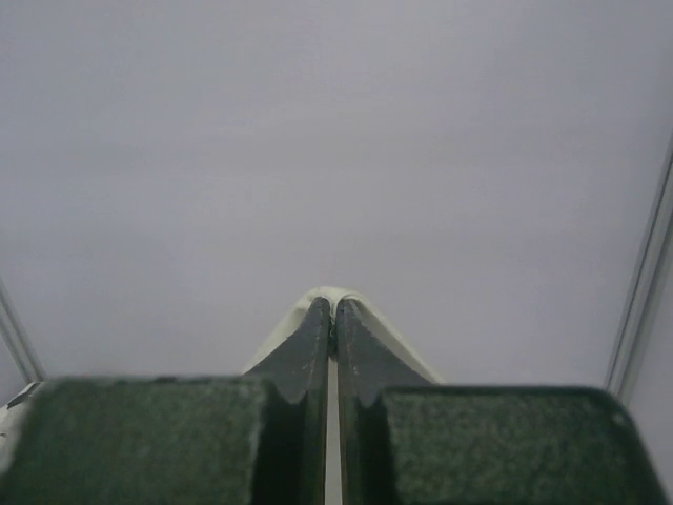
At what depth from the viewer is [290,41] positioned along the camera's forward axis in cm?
55.3

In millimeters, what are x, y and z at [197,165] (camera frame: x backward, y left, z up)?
(-660, 227, 149)

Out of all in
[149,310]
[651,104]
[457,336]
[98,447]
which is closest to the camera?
[98,447]

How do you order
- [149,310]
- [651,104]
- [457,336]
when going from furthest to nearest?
1. [149,310]
2. [457,336]
3. [651,104]

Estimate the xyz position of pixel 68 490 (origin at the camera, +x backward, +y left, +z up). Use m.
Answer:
(-0.028, 0.019, -0.016)

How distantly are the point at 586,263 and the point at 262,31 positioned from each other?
58.0 centimetres

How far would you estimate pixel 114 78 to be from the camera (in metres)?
0.62

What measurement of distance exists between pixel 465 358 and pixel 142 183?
63.9 cm

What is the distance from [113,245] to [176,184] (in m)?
0.20

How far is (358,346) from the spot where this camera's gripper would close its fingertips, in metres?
0.05

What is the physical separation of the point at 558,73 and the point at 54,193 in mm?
830

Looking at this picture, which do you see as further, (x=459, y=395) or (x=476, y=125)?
(x=476, y=125)

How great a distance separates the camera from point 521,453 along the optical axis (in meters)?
0.03

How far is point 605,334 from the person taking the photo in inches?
26.16

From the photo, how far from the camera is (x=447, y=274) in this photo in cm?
66.9

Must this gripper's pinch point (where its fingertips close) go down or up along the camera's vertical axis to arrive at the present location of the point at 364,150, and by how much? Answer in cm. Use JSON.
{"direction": "up", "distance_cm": 17.5}

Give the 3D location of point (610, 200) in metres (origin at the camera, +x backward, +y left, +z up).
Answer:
(-0.577, -0.387, 0.082)

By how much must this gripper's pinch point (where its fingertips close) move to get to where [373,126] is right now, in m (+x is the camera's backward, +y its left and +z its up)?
(-0.437, -0.053, 0.206)

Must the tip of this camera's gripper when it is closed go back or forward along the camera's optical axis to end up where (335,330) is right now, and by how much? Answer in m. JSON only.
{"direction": "back", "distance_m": 0.034}

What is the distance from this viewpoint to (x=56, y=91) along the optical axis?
644mm

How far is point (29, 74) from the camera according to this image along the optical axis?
0.64 meters

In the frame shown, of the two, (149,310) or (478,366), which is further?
(149,310)

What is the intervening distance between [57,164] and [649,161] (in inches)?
36.24

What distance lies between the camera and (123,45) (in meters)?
0.59

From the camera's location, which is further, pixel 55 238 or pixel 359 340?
pixel 55 238

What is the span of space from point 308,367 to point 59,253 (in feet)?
2.91

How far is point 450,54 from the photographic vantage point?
53.0 cm
